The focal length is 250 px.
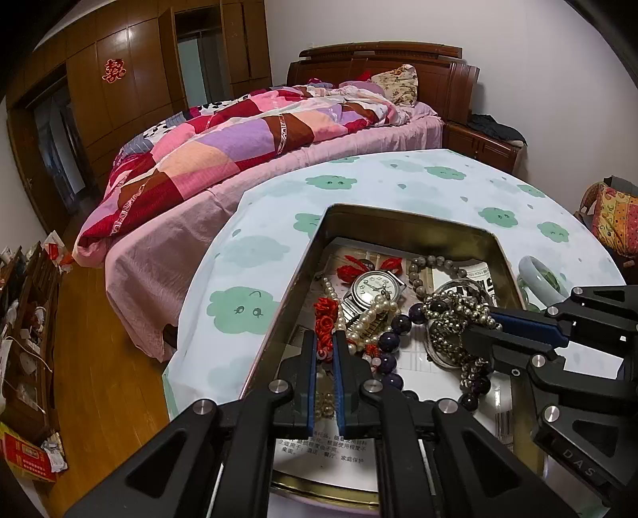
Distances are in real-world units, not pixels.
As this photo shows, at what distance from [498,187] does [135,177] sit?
3.392ft

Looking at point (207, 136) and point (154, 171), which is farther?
point (207, 136)

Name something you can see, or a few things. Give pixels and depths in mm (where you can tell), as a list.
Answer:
- red knotted cord strand (325, 319)
- wristwatch (377, 284): 176 mm
- metallic bead chain (451, 309)
- patchwork quilt (247, 135): 717 mm
- pale green jade bangle (538, 274)
- metal tin (403, 220): 193 mm

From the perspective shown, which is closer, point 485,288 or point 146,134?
point 485,288

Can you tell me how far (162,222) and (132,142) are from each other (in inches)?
52.26

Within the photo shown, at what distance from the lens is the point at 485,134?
112.1 centimetres

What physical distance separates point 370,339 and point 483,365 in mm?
77

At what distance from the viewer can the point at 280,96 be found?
1043 mm

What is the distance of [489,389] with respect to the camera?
114mm

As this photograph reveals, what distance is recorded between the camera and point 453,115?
1.228m

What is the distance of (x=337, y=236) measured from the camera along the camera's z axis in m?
0.222

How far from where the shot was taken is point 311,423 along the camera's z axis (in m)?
0.068

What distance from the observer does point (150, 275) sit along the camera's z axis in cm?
59.7

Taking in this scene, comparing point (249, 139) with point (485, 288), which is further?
point (249, 139)

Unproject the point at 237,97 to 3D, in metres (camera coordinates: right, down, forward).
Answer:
(-1.084, -2.277, 2.397)

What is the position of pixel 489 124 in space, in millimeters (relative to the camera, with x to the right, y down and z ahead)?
(1132, -1013, 1126)

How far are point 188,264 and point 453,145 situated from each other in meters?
1.636

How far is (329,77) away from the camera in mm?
1754
